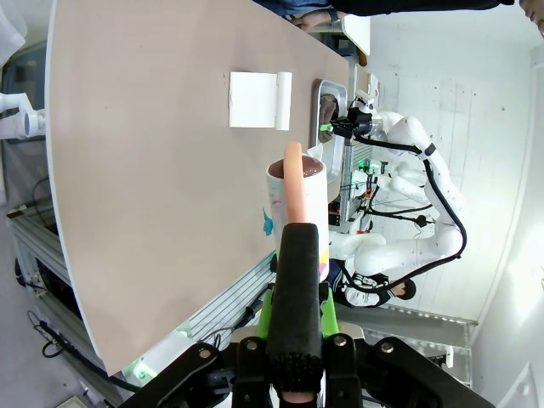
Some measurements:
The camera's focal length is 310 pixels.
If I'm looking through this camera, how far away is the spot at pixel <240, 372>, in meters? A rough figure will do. Maybe 0.09 meters.
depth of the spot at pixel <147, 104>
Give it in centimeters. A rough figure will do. Close to 38 centimeters.
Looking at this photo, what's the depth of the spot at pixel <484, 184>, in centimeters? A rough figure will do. 317 centimeters.
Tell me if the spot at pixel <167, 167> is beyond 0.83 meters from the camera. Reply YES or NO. NO
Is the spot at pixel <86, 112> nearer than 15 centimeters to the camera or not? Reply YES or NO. NO
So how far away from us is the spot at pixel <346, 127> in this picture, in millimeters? Around 944 millimeters.
